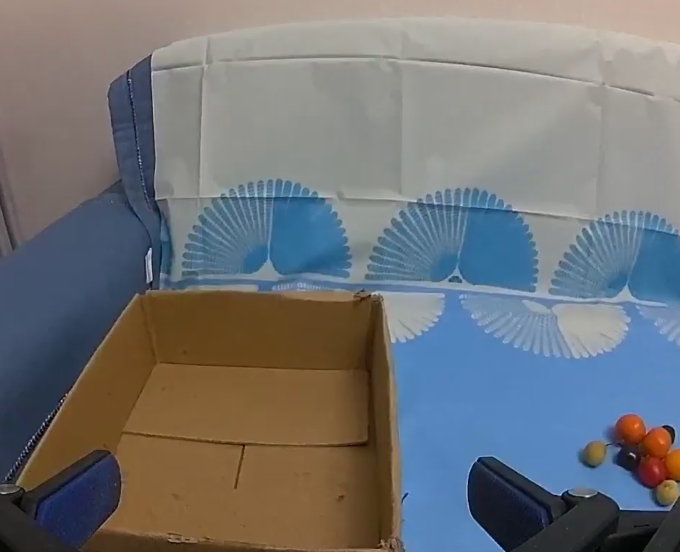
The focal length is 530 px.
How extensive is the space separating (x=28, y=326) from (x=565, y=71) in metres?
0.818

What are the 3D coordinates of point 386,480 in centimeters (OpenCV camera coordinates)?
(3.7, 15.2, 38.1)

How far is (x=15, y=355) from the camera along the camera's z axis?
495 mm

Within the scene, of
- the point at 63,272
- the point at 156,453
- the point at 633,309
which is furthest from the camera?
the point at 633,309

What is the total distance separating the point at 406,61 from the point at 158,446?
0.625 m

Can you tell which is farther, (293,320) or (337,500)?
(293,320)

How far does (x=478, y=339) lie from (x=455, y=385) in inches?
4.30

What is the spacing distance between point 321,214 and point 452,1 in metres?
0.442

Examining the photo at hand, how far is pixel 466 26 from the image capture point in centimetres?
74.5

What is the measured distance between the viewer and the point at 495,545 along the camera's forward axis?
0.428 meters

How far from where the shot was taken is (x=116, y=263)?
0.732 meters

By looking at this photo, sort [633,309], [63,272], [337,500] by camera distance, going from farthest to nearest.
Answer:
[633,309], [63,272], [337,500]

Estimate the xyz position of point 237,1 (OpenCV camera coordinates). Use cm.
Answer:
(-17.4, -50.2, 86.9)

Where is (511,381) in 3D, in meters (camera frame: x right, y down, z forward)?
(0.217, 0.129, 0.643)

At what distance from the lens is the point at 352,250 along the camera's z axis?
82.7 centimetres

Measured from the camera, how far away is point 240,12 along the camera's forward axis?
2.878 feet

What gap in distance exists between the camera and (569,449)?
533mm

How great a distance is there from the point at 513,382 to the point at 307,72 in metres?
0.529

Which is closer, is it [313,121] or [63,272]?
[63,272]

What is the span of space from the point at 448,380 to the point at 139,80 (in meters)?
0.665

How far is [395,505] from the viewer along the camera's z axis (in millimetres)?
326

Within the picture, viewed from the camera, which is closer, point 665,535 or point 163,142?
point 665,535

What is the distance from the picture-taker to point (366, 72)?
2.508 ft
